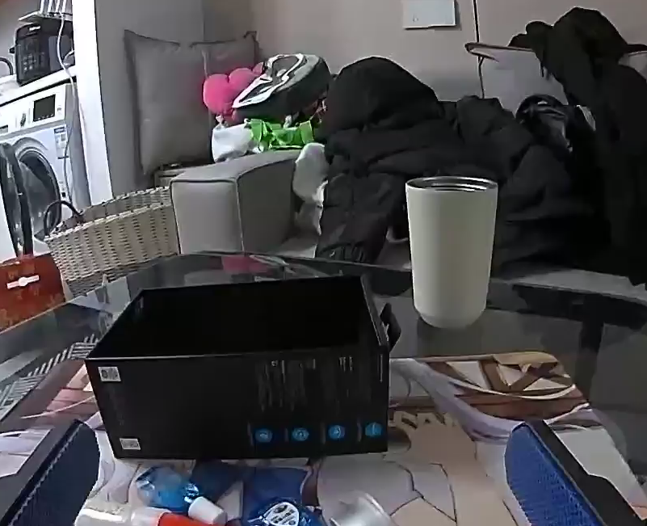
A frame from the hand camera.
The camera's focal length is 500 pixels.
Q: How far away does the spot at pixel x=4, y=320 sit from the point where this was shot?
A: The camera is 133.2 cm from the spot at pixel x=4, y=320.
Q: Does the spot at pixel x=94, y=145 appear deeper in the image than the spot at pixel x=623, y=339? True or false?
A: True
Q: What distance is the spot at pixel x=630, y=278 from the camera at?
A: Maybe 74.0 cm.
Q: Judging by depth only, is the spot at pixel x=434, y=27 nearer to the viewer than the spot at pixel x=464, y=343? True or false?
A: False
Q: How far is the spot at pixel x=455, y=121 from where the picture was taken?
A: 112.7 cm.
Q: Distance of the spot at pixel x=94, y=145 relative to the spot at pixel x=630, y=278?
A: Best guess: 151.4 cm.
